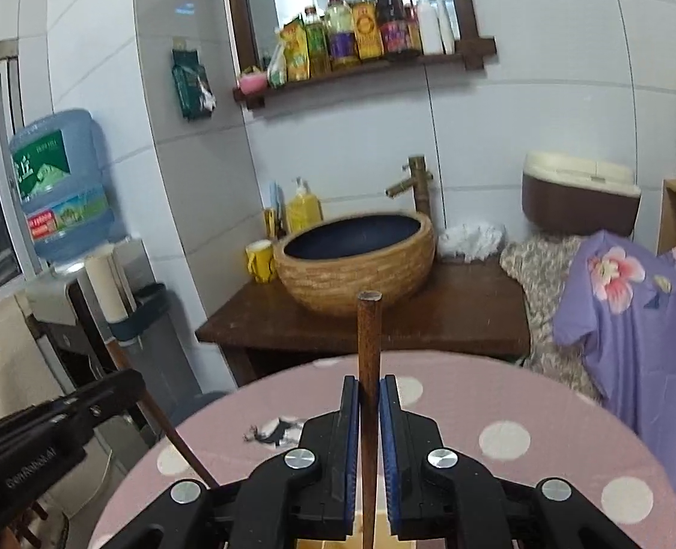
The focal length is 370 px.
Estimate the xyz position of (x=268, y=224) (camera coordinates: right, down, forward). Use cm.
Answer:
(-22.4, -16.1, 116.4)

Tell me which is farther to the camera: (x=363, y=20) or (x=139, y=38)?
(x=363, y=20)

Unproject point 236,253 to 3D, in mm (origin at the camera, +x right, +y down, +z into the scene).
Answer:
(-305, -64, 1082)

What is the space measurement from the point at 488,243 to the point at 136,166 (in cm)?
95.7

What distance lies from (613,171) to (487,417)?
63.8 centimetres

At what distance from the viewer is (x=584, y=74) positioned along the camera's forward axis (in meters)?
0.713

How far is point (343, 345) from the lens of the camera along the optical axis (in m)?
0.739

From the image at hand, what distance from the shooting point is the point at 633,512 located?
0.245 m

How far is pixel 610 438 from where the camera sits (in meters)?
0.349

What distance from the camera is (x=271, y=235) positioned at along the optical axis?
3.807 ft

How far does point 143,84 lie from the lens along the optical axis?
722 millimetres

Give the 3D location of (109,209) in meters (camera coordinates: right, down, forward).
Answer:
(-0.632, -0.183, 0.867)

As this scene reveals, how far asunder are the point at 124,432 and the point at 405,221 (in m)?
1.017

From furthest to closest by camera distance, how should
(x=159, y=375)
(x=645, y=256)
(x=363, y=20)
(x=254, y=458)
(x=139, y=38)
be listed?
(x=159, y=375)
(x=363, y=20)
(x=139, y=38)
(x=645, y=256)
(x=254, y=458)

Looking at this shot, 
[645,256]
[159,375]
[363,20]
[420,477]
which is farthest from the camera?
[159,375]

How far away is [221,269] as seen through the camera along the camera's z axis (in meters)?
1.024

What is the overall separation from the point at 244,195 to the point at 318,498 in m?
1.136

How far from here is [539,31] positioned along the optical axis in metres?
0.711

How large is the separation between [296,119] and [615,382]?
1061 mm

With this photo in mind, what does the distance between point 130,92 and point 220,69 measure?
33.4 centimetres

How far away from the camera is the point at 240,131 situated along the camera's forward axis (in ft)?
3.594

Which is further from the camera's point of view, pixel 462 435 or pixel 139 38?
pixel 139 38
